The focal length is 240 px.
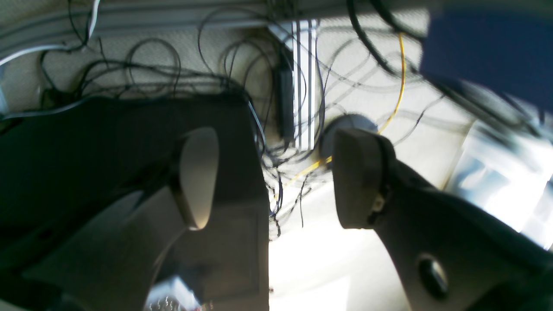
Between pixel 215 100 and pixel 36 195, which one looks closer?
pixel 36 195

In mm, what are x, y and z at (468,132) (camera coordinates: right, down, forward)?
(680, -93, 845)

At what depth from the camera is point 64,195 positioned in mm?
268

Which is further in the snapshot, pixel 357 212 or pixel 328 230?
pixel 328 230

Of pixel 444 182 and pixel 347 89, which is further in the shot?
pixel 444 182

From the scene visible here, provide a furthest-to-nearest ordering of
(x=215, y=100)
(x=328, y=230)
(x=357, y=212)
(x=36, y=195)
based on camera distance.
(x=328, y=230), (x=215, y=100), (x=36, y=195), (x=357, y=212)

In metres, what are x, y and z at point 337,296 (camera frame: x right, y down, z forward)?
(0.263, 0.649, 1.090)

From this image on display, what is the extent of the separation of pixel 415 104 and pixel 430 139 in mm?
160

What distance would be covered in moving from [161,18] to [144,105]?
0.601 ft

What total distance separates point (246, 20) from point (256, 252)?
1.558 feet

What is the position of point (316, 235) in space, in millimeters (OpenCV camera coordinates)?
(133, 294, 895)

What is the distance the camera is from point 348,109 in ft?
2.346

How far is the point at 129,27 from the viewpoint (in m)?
0.482

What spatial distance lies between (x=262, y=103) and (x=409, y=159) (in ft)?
1.895

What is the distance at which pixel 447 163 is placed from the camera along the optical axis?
89.0 cm

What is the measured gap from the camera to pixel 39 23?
0.441 metres

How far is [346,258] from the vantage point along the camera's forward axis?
0.983 meters

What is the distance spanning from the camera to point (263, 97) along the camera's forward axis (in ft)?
2.092

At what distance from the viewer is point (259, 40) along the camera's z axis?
0.574m

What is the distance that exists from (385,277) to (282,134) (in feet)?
2.899

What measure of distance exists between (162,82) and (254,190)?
0.465 metres

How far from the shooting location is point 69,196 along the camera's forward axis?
267 mm

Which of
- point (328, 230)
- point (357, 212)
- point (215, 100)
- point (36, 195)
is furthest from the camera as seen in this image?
point (328, 230)
